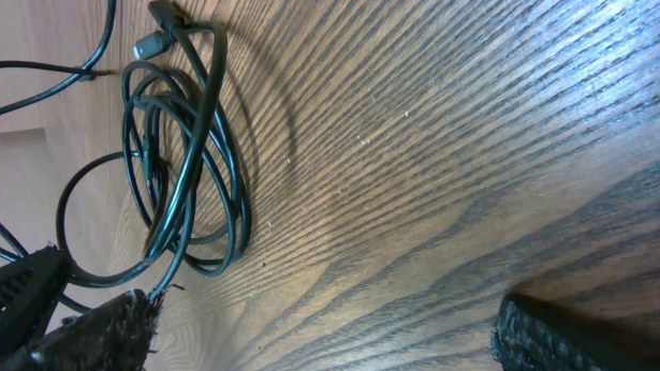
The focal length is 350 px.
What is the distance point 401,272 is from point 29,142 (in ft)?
3.297

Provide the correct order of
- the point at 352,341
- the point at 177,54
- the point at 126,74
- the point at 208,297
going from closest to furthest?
the point at 352,341, the point at 177,54, the point at 126,74, the point at 208,297

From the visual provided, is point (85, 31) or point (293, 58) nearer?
point (293, 58)

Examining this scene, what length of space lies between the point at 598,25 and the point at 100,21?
0.335 m

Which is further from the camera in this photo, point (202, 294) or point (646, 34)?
point (202, 294)

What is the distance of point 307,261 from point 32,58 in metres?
0.728

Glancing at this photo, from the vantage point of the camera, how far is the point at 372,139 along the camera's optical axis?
4.48 inches

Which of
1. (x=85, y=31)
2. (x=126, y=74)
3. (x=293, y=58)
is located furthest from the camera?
(x=85, y=31)

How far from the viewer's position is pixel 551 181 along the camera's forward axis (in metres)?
0.080

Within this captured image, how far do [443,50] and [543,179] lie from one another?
0.131ft

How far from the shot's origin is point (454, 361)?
11.6 centimetres

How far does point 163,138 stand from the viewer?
24.3 centimetres

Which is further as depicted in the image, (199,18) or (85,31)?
(85,31)

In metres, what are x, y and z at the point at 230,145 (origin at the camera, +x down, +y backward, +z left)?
(-0.020, -0.172, 0.049)

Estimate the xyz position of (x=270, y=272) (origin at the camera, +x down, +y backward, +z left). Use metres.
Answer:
(0.048, -0.191, 0.032)

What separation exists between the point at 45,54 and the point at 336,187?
0.596 m

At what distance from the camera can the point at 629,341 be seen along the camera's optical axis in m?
0.078

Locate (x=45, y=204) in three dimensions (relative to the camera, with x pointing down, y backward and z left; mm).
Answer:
(43, -792, 653)

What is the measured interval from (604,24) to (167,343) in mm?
532

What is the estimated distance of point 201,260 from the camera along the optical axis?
0.814 ft

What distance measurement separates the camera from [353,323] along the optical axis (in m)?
0.150

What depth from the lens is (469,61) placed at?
0.085 m

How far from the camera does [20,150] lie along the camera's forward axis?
2.588 feet
